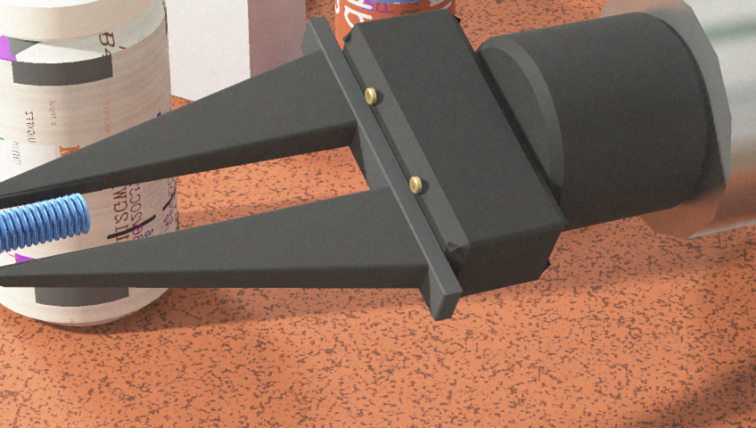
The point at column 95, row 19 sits 28 inches from the camera.
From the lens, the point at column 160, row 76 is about 29 inches away.
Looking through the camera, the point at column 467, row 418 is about 29 inches away.
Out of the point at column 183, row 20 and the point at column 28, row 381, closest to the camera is the point at column 28, row 381.
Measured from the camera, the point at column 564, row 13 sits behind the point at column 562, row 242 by 5 inches.
